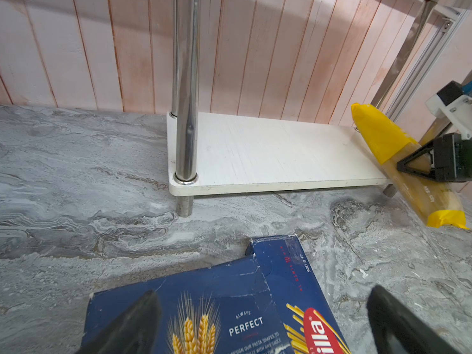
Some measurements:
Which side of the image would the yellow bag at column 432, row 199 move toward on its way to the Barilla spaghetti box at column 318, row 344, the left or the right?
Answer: Left
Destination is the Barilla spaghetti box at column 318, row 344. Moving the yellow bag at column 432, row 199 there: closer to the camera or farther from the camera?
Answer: Closer
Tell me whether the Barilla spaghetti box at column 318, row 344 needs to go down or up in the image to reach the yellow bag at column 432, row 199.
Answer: Up
